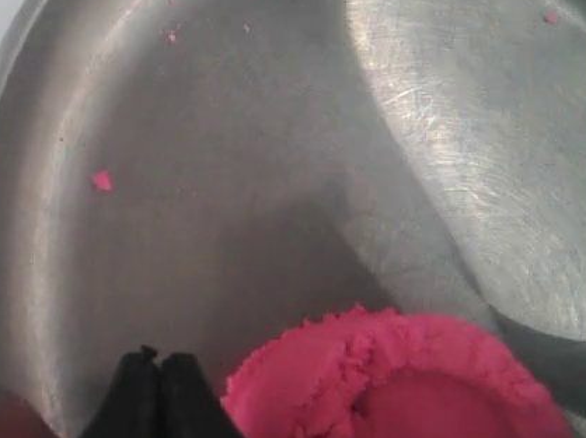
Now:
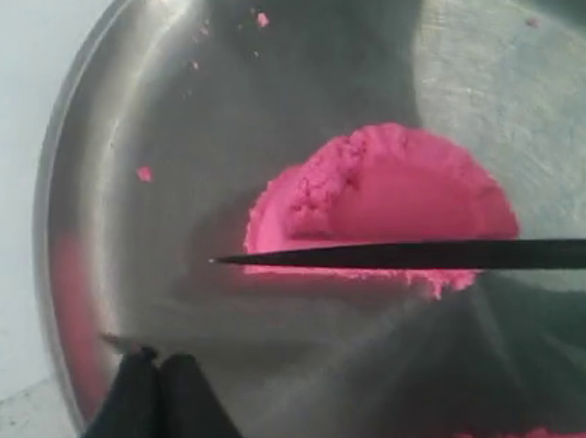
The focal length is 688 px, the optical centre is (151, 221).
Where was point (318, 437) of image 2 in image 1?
out of view
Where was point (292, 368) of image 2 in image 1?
hidden
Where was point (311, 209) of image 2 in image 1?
moved
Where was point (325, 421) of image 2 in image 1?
out of view
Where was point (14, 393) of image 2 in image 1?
out of view
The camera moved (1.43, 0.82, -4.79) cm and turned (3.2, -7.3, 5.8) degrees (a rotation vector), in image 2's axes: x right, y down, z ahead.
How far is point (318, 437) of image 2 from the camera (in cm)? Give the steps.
In image 1: out of view, so can't triangulate
Depth by eye ≈ 17.9 cm
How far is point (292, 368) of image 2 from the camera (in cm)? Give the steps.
In image 1: hidden, so can't triangulate
Depth by eye ≈ 18.6 cm
